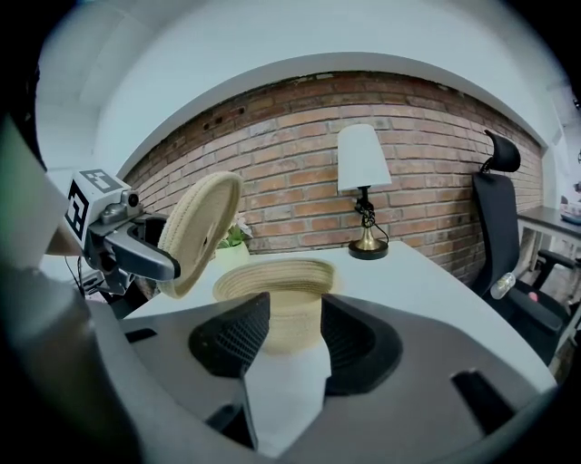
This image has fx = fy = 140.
the spot at (285, 130) minus the spot at (349, 309) depth: 15.4 in
the spot at (241, 110) compared to the spot at (176, 142), nearer: the spot at (241, 110)
camera range to the spot at (409, 167): 16.1 in
